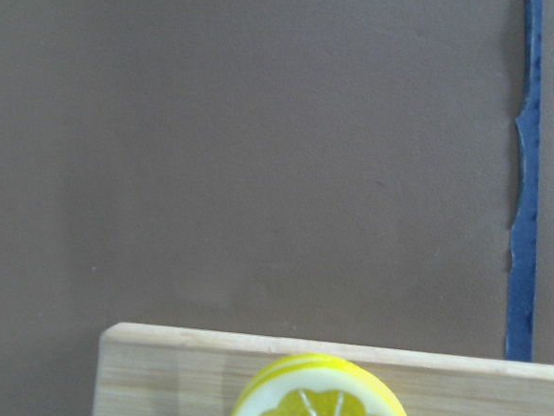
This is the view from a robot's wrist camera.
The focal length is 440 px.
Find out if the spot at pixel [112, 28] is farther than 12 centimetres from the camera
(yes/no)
Yes
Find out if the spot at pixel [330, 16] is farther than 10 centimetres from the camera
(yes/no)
Yes
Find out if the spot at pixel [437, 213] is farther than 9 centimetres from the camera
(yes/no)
Yes
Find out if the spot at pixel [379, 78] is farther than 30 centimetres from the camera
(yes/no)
No
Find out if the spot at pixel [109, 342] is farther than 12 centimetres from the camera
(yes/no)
Yes
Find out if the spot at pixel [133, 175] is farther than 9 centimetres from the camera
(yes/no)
Yes
